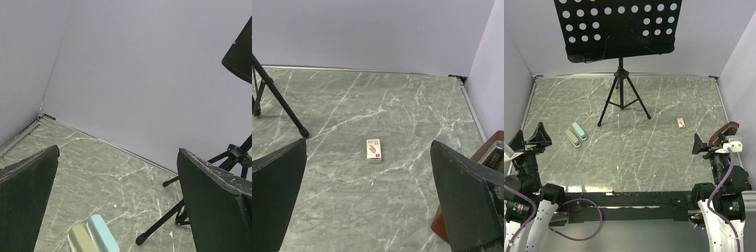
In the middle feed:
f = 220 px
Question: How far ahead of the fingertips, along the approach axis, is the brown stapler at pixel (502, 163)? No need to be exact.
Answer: The brown stapler at pixel (502, 163) is 2 inches ahead.

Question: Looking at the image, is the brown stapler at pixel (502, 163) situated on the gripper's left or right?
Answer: The brown stapler at pixel (502, 163)? right.

